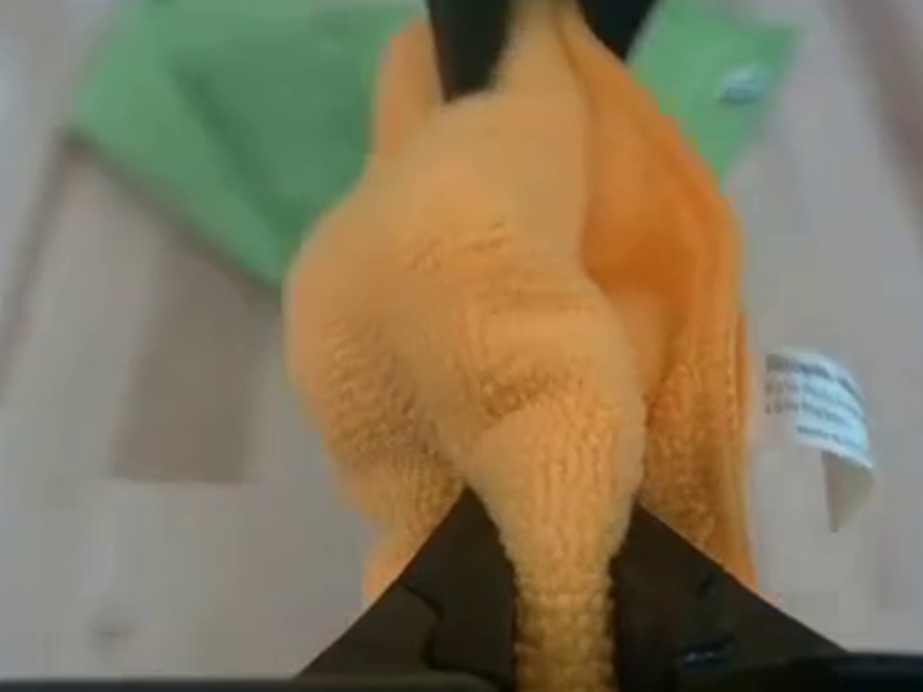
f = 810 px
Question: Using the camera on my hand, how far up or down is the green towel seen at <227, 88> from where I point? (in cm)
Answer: 5 cm up

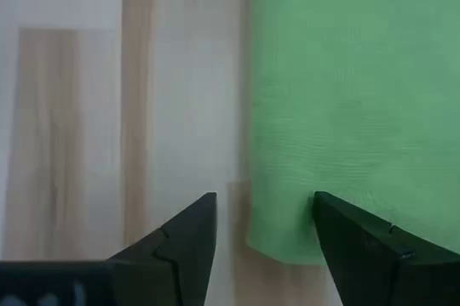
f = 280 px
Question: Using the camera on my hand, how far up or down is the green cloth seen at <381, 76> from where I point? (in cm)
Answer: 4 cm up

